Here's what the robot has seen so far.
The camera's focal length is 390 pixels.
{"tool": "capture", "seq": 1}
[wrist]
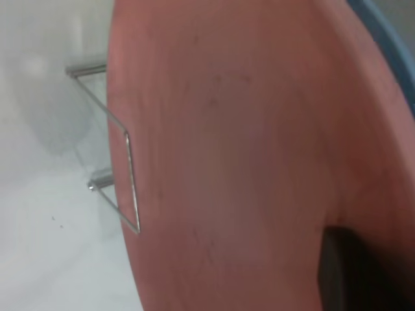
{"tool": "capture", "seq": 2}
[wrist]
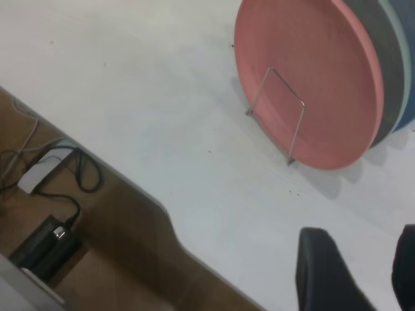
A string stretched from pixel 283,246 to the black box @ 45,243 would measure 38 inches.
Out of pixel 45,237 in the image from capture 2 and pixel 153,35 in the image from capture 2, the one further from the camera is pixel 45,237 in the image from capture 2.
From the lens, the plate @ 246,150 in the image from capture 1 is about 7 inches away.
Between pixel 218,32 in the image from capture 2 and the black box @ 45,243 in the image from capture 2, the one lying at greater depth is the black box @ 45,243 in the image from capture 2.
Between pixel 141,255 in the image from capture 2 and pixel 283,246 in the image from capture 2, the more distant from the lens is pixel 141,255 in the image from capture 2.
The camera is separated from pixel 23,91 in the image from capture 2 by 20 inches.
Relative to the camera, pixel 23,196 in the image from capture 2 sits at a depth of 52 inches.
